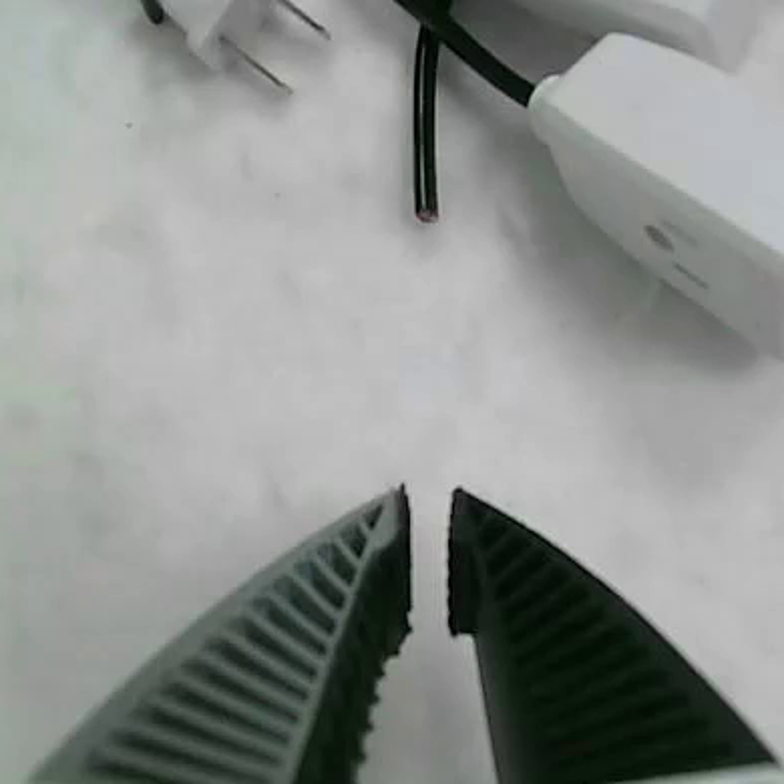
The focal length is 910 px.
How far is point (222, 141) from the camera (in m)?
0.162
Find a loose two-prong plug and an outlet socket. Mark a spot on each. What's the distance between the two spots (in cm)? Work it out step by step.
Loose two-prong plug: pixel (232, 13), depth ~ 16.5 cm
Outlet socket: pixel (714, 193), depth ~ 11.6 cm
Offset in the image plane ~ 8.3 cm
Depth offset = 16.5 - 11.6 = 4.9 cm
Straight-line distance = sqrt(offset in the image plane**2 + depth offset**2) = sqrt(8.3**2 + 4.9**2) = 9.6 cm
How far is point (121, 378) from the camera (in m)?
0.157
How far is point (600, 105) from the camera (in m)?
0.128
